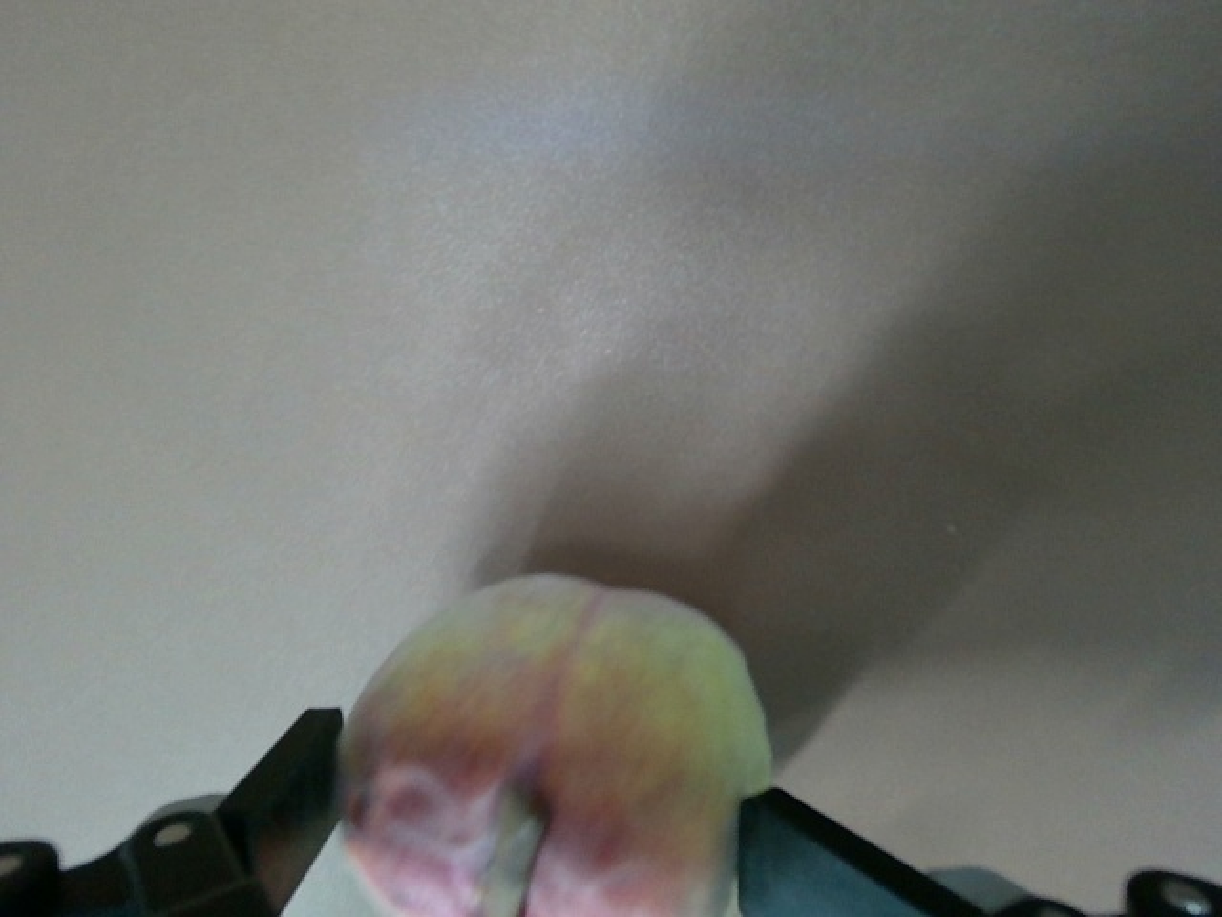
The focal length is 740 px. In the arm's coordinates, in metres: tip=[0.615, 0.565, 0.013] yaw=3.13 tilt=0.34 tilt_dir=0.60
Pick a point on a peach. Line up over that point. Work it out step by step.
Peach: pixel (554, 753)
Where the gripper would land: (585, 695)
Offset right in the picture ≈ 0.012 m, ignoring height (the point only appears left of the landing spot because of the viewpoint)
Offset up in the picture ≈ 0.026 m, ignoring height (the point only appears below the landing spot because of the viewpoint)
Picture right, in the arm's axes = (cos(yaw), sin(yaw)) = (cos(3.13), sin(3.13)) = (-1.000, 0.012)
Picture up, in the arm's axes = (-sin(yaw), cos(yaw)) = (-0.012, -1.000)
Move = offset right × picture right + offset up × picture up = 0.012 × (-1.000, 0.012) + 0.026 × (-0.012, -1.000) = (-0.012, -0.026) m
New position = tip + move = (0.615, 0.565) + (-0.012, -0.026) = (0.603, 0.539) m
Length of the move = √((-0.012)² + (-0.026)²) = 0.029 m
Already lined up (within 0.02 m)? 0.029 ≥ 0.02, so no
